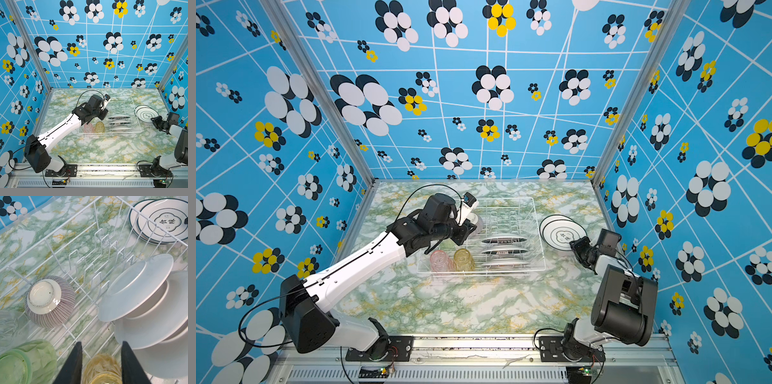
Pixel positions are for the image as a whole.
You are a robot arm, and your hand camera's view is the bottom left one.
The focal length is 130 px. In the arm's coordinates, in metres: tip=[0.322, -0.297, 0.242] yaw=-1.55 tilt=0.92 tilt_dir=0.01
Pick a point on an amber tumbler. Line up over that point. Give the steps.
Amber tumbler: at (103, 378)
Where the gripper would land: (98, 343)
Gap right in the image ~ 0.005 m
Gap up in the image ~ -0.040 m
Image right, in the arm's axes = (cos(yaw), sin(yaw)) = (cos(-1.55), sin(-1.55)) = (0.021, -1.000)
Image up, in the arm's axes = (-sin(yaw), cos(yaw)) = (1.000, 0.021)
Move = gap right * image right + gap up * image up = 0.005 * (0.021, -1.000) + (-0.040) * (1.000, 0.021) = (-0.040, -0.006) m
Target = tip + move = (0.322, -0.297) + (-0.040, -0.006) = (0.282, -0.303) m
Distance to move = sqrt((-0.040)**2 + (-0.006)**2) = 0.040 m
Lined up already (within 0.02 m)? 0.040 >= 0.02, so no
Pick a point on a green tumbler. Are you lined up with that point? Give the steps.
Green tumbler: at (19, 368)
Where the gripper would land: (98, 343)
Gap right in the image ~ -0.114 m
Gap up in the image ~ -0.027 m
Image right, in the arm's axes = (cos(yaw), sin(yaw)) = (cos(-1.55), sin(-1.55)) = (0.021, -1.000)
Image up, in the arm's axes = (-sin(yaw), cos(yaw)) = (1.000, 0.021)
Move = gap right * image right + gap up * image up = -0.114 * (0.021, -1.000) + (-0.027) * (1.000, 0.021) = (-0.029, 0.113) m
Target = tip + move = (0.322, -0.297) + (-0.029, 0.113) = (0.293, -0.184) m
Distance to move = sqrt((-0.029)**2 + 0.113**2) = 0.117 m
Lined up (within 0.02 m)? 0.117 >= 0.02, so no
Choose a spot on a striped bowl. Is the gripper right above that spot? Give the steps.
Striped bowl: at (50, 301)
Where the gripper would land: (98, 343)
Gap right in the image ~ -0.095 m
Gap up in the image ~ 0.070 m
Image right, in the arm's axes = (cos(yaw), sin(yaw)) = (cos(-1.55), sin(-1.55)) = (0.021, -1.000)
Image up, in the arm's axes = (-sin(yaw), cos(yaw)) = (1.000, 0.021)
Move = gap right * image right + gap up * image up = -0.095 * (0.021, -1.000) + 0.070 * (1.000, 0.021) = (0.068, 0.096) m
Target = tip + move = (0.322, -0.297) + (0.068, 0.096) = (0.390, -0.201) m
Distance to move = sqrt(0.068**2 + 0.096**2) = 0.118 m
Lined up (within 0.02 m)? 0.118 >= 0.02, so no
